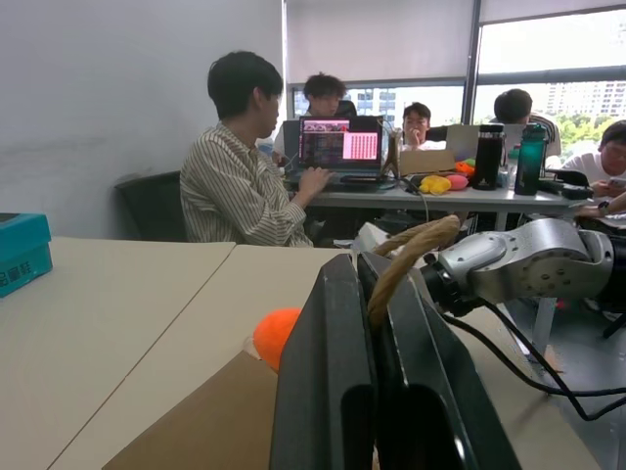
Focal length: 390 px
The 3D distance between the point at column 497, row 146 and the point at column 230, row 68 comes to 0.808 metres.
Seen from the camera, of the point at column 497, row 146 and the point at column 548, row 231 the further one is the point at column 497, row 146.
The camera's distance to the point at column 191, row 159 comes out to 0.993 metres.
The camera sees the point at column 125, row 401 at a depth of 0.377 metres.
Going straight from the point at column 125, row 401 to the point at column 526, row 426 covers 0.377 metres.
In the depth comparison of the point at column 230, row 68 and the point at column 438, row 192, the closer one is the point at column 230, row 68.
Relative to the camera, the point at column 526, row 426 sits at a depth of 0.340 metres.
